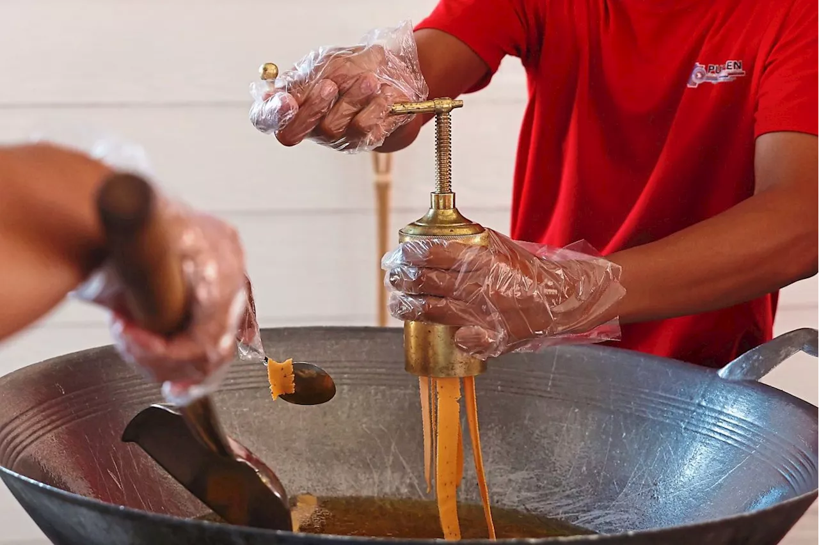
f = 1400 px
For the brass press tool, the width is 0.09 m.
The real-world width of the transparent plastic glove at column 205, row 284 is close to 0.11 m.
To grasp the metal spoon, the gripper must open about 0.04 m.
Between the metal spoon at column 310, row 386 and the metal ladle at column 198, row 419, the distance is 0.31 m.
